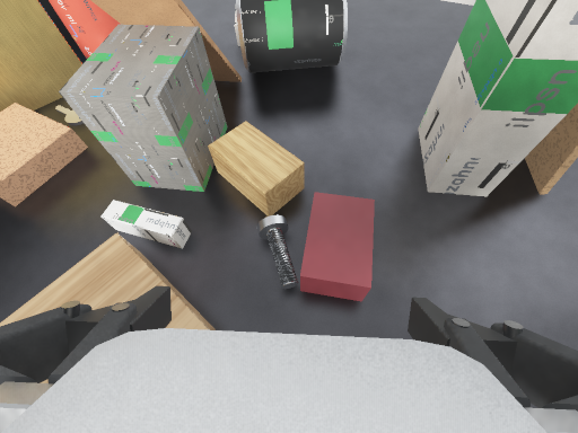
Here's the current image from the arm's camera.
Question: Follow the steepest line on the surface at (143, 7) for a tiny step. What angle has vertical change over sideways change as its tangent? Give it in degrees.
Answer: 51

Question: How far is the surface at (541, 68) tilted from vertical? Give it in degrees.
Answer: 0

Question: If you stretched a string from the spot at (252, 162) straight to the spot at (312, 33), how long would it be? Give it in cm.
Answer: 17

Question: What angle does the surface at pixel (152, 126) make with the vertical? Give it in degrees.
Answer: 0

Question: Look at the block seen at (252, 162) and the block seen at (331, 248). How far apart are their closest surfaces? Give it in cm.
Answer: 2

